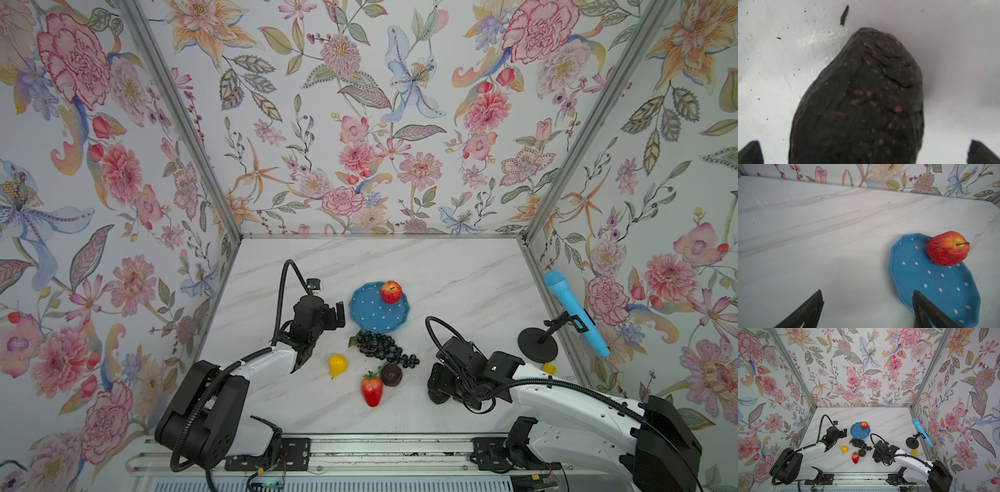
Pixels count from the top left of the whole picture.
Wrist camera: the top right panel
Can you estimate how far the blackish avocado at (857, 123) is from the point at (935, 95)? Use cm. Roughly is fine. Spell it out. Six centimetres.
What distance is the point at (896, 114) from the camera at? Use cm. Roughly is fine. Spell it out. Nine centimetres.
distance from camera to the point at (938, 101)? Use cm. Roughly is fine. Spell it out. Thirteen centimetres.
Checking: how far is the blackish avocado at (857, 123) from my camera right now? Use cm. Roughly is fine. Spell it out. Nine centimetres.
